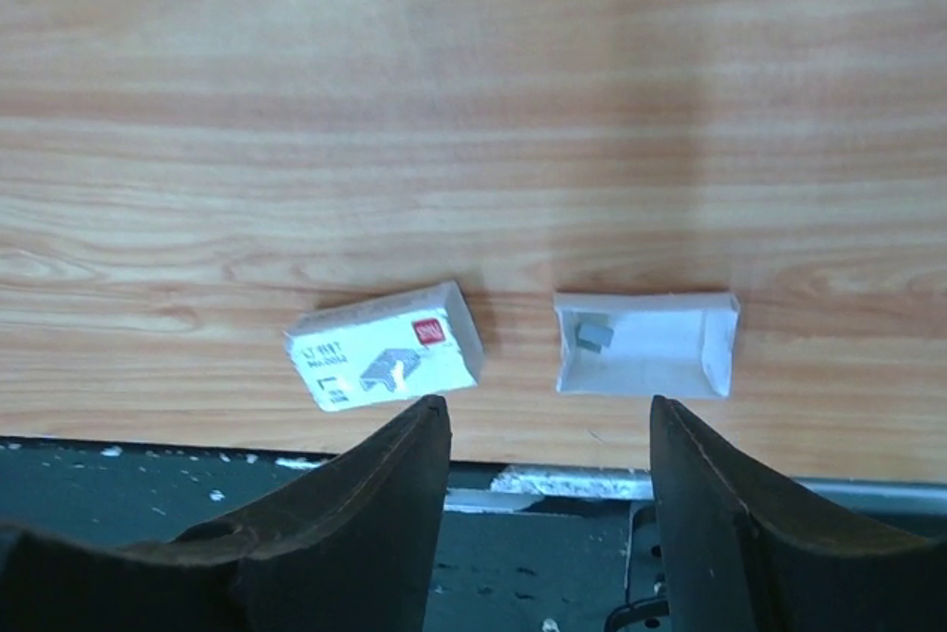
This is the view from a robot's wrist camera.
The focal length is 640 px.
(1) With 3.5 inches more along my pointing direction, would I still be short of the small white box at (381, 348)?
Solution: no
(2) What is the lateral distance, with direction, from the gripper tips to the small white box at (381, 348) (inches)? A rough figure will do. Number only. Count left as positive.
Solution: 2
